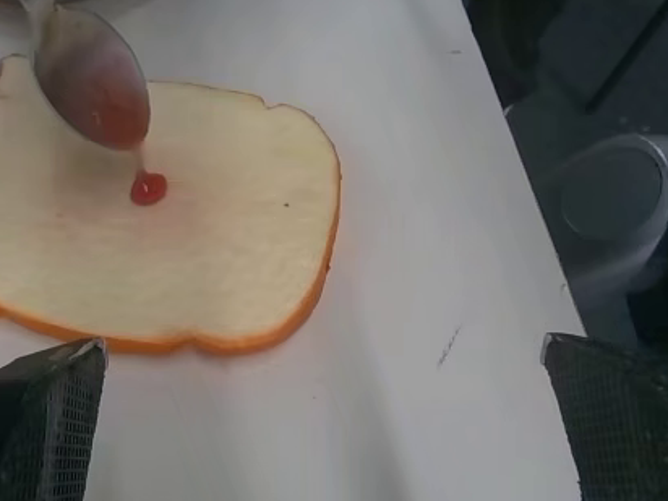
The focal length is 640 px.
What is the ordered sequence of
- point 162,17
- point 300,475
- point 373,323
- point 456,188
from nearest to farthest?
point 300,475
point 373,323
point 456,188
point 162,17

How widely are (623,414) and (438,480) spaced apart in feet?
0.33

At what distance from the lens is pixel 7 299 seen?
7.27 inches

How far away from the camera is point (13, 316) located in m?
0.19

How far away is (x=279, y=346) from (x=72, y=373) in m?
0.11

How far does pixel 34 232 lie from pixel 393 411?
0.410ft

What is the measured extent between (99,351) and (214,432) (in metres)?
0.09

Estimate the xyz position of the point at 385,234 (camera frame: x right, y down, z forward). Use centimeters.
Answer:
(1.6, -0.5, 21.5)

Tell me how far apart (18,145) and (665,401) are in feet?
0.70

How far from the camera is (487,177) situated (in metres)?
0.23

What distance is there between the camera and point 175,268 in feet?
0.64

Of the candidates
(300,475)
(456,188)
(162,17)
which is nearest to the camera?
(300,475)

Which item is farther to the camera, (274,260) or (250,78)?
(250,78)

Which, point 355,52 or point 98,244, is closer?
point 98,244

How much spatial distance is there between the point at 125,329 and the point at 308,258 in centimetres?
6.0

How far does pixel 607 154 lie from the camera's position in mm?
355

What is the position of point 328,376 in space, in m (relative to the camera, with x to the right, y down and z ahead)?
(-0.002, 0.037, 0.186)

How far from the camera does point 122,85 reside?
0.18 metres

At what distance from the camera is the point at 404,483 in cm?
17.0

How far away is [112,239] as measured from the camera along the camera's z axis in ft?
0.66

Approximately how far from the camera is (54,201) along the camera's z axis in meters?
0.20

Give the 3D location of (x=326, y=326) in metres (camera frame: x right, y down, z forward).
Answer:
(-0.002, 0.023, 0.195)

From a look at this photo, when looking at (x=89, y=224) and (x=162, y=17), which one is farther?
(x=162, y=17)
